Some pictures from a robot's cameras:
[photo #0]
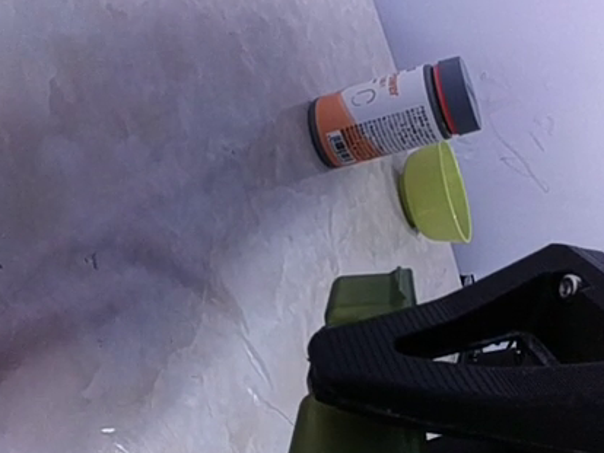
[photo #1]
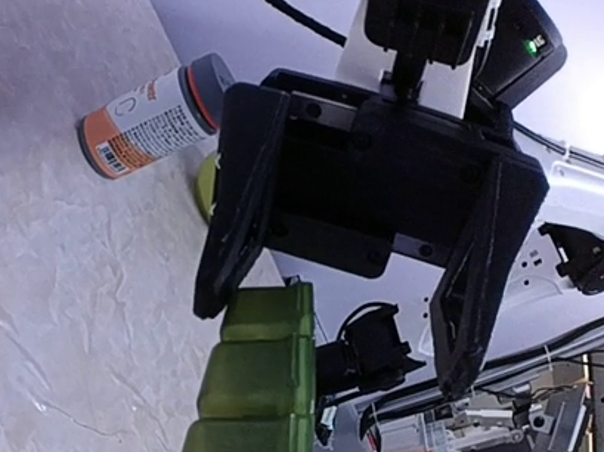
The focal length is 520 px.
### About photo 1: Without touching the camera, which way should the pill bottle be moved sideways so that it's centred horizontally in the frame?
Right.

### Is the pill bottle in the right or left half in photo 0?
Right.

